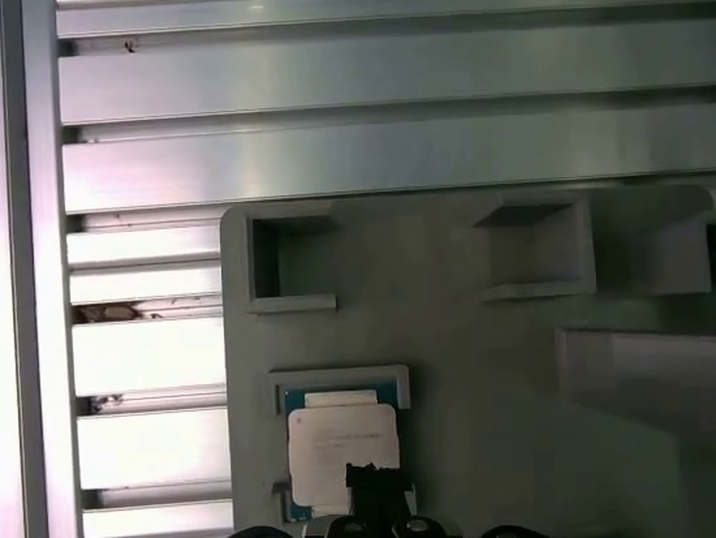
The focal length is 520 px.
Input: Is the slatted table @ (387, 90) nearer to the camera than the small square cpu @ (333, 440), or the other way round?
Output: the small square cpu
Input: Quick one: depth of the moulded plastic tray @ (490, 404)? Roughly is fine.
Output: approx. 22 cm
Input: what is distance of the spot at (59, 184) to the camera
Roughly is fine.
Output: approx. 22 cm
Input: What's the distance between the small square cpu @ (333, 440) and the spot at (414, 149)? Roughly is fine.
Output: approx. 13 cm
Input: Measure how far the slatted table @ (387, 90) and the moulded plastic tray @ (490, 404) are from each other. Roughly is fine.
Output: approx. 14 cm
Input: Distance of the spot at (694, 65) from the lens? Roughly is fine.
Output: approx. 24 cm
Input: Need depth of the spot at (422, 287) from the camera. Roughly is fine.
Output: approx. 22 cm
